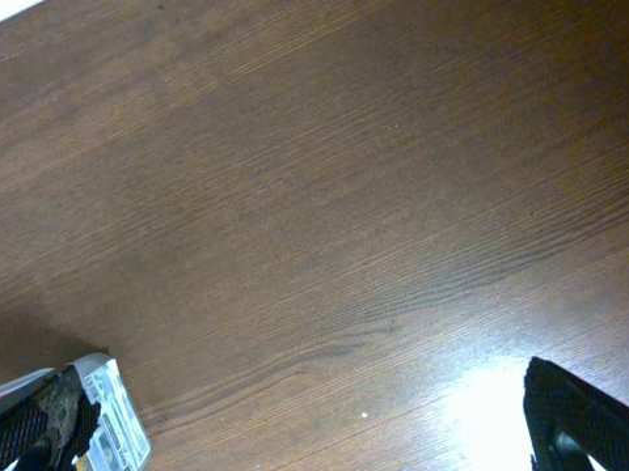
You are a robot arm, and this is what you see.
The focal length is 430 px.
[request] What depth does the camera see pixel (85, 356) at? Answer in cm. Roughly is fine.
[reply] 38 cm.
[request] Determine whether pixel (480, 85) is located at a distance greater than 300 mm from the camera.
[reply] Yes.
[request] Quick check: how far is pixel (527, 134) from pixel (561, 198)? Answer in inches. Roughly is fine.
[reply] 3 in.
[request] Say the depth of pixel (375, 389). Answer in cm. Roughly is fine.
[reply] 40 cm.
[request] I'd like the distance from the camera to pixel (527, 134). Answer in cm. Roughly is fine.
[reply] 40 cm.
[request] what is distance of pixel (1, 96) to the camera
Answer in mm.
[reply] 381 mm.
